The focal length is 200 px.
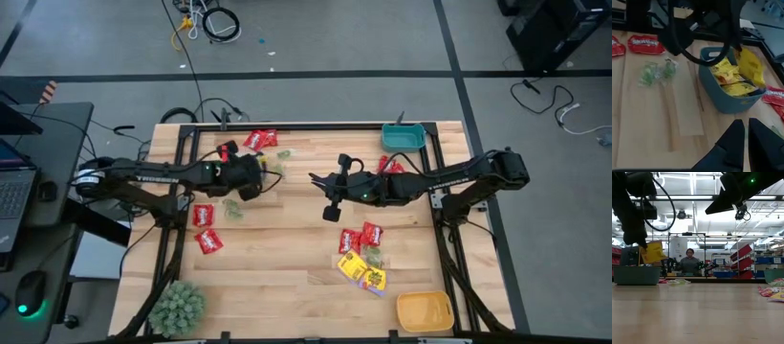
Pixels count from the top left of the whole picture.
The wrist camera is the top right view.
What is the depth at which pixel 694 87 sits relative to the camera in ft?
1.386

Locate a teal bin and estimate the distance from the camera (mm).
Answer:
(719, 96), 366 mm

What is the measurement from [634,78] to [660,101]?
0.077 m

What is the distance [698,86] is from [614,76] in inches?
6.39

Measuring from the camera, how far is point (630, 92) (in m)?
0.377

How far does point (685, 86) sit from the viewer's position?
1.376 feet

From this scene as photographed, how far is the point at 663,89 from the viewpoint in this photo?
399 mm

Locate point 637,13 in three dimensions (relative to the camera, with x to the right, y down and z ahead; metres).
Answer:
(-0.141, -0.172, 0.493)

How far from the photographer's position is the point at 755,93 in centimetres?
37.3

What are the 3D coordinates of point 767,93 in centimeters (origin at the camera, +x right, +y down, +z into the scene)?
(16.7, 1.9, 45.1)

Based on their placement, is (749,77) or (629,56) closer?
(749,77)

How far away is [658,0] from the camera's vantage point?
0.516 meters

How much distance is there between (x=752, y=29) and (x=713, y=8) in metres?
0.436

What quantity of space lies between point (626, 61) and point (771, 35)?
273.9 cm

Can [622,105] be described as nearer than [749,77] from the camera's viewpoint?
No

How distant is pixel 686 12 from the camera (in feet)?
2.134

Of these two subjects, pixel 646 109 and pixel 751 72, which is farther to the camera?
pixel 646 109

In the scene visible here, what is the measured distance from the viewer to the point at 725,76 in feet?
1.282
